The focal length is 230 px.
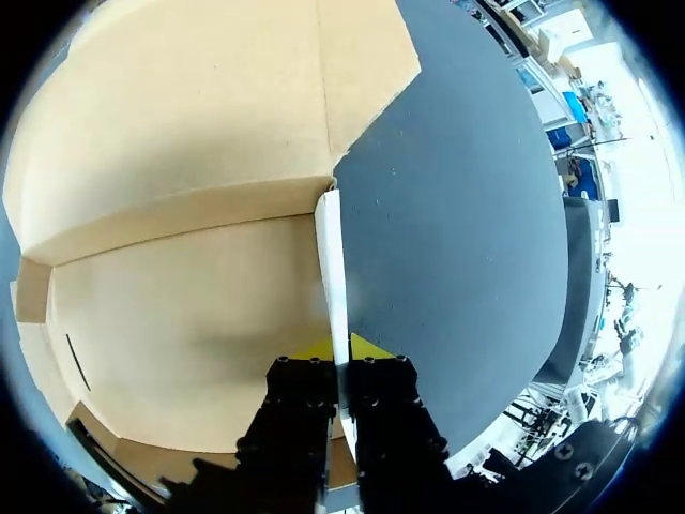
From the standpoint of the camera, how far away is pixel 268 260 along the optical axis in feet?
0.353

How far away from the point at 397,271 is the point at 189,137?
0.129m

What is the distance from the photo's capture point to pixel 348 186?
11.3 cm

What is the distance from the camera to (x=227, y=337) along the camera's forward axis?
0.110 metres

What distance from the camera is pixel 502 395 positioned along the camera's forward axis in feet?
0.603

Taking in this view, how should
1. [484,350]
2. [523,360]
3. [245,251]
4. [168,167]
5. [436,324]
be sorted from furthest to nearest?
[523,360]
[484,350]
[436,324]
[245,251]
[168,167]

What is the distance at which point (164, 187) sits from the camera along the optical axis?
0.073 m

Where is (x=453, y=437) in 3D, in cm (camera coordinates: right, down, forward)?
(11.2, 18.7, 15.7)

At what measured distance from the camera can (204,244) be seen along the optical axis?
0.103m

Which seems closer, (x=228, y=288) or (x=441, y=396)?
(x=228, y=288)

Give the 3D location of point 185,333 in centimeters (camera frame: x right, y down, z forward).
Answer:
(-9.8, 4.7, 10.8)

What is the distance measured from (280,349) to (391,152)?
0.128 metres

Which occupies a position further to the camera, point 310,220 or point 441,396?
point 441,396

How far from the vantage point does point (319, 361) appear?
0.080 m

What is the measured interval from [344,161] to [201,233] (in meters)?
0.086

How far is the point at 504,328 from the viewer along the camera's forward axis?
168mm

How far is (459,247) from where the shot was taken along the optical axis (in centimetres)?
14.1

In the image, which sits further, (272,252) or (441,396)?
(441,396)

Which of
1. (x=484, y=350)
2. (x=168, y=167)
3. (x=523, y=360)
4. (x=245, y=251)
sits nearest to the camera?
(x=168, y=167)

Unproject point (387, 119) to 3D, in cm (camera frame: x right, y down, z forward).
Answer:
(2.7, -8.7, 12.1)

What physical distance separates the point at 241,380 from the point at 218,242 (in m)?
0.083

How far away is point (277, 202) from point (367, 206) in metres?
0.047

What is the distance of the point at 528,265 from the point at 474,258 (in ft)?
0.346
